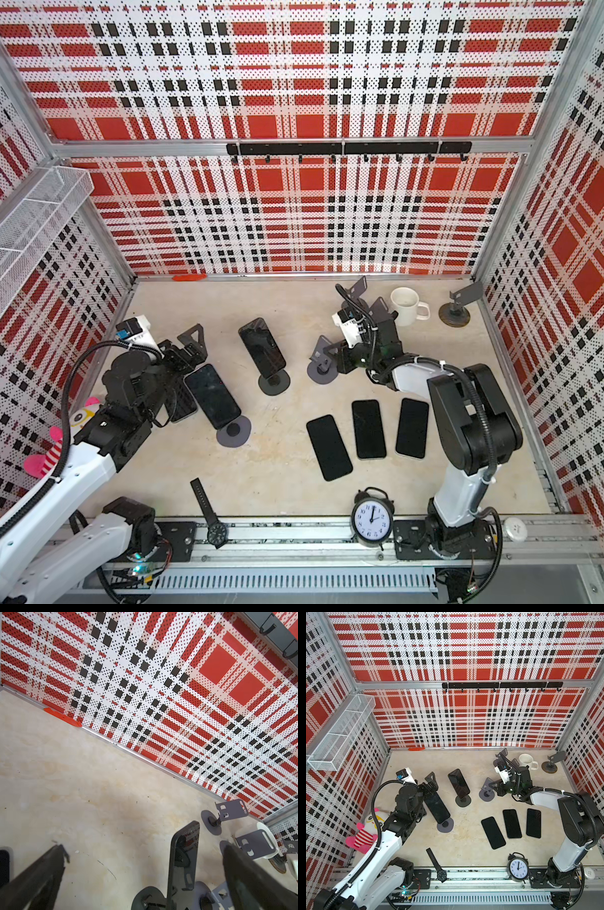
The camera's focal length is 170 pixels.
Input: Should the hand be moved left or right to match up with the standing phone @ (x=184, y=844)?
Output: Right
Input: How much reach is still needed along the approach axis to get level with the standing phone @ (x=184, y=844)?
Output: 9.9 cm
